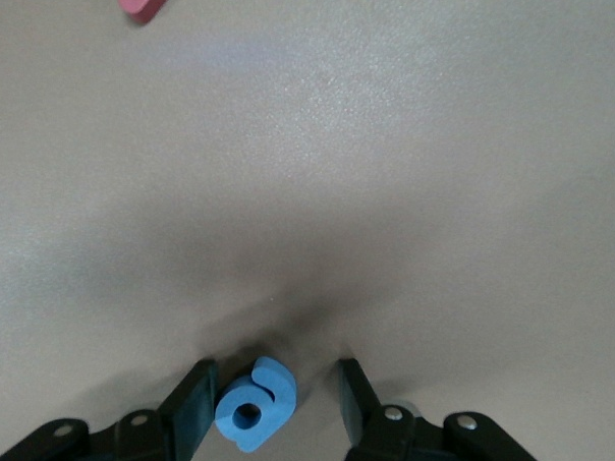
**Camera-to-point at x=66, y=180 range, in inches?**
5.6 inches.

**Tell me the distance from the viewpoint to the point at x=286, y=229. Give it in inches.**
5.7 inches.

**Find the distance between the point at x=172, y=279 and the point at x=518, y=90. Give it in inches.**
5.6 inches.

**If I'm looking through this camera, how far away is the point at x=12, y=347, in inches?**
5.9 inches.

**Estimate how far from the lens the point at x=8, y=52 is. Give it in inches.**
5.3 inches.

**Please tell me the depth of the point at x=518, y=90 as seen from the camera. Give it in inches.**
5.5 inches.

